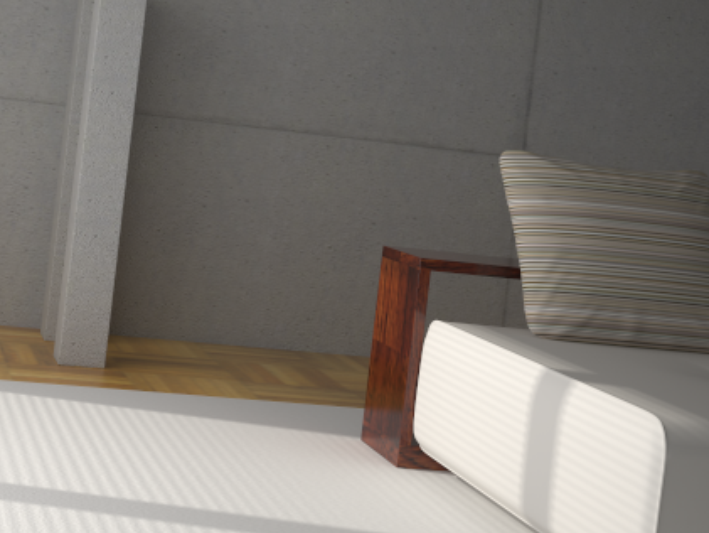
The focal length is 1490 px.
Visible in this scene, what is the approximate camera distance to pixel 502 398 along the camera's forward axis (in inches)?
177

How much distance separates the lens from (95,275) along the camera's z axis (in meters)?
6.25

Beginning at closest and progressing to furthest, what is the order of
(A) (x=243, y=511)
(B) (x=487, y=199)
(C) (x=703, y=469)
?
(C) (x=703, y=469) < (A) (x=243, y=511) < (B) (x=487, y=199)

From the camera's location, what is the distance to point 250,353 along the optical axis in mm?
7271

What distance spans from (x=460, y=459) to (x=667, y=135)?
12.3 ft

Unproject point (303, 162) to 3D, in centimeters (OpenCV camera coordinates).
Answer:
(-25, -52, 745)

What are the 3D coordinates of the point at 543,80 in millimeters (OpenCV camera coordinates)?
(967, -965, 7787)

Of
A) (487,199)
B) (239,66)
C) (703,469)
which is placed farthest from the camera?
(487,199)

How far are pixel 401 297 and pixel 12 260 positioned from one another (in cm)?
254

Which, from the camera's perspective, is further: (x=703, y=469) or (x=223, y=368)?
(x=223, y=368)

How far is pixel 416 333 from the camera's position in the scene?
5159 millimetres

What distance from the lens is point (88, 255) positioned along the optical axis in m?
6.23

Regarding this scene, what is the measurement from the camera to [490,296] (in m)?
7.84

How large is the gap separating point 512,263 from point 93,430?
158cm

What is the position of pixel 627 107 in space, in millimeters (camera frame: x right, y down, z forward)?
(1414, -838, 7941)

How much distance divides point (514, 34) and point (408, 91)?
64 cm

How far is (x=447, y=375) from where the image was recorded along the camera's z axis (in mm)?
4905

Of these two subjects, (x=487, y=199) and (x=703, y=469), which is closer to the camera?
(x=703, y=469)

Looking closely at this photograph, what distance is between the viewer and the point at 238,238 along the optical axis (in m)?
7.40

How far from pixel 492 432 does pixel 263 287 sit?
10.1 ft

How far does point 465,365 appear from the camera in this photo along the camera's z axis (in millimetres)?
4771

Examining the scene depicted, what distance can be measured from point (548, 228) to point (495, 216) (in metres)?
2.72

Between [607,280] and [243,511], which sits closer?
[243,511]
